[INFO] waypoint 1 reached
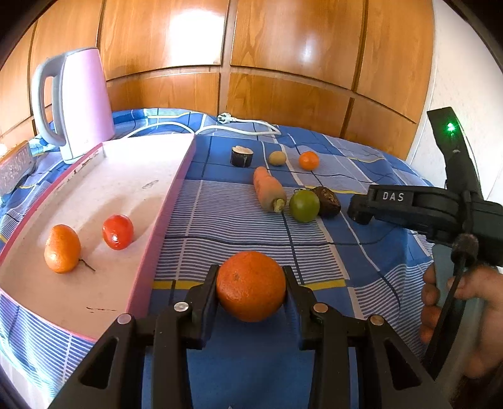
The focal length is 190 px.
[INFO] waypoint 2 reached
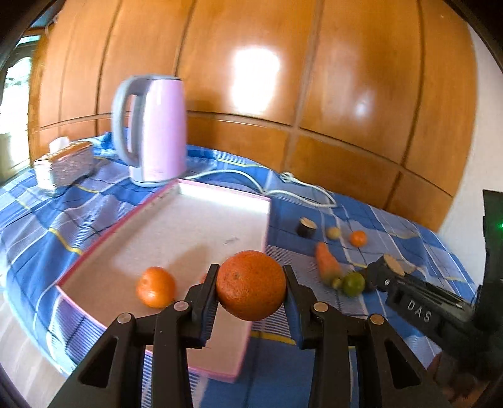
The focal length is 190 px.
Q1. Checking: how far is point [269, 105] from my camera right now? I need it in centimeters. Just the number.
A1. 47

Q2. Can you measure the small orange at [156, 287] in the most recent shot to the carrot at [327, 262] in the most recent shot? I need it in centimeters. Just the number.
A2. 21

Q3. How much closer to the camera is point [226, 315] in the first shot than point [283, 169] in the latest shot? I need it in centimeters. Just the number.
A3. 45

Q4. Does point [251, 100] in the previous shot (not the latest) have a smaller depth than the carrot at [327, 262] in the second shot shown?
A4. no

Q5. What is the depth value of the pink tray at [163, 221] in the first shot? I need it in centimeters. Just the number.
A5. 14

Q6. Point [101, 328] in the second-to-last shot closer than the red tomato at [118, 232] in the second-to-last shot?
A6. yes

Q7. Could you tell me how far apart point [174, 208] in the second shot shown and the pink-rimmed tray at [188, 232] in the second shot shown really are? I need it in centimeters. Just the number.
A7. 7

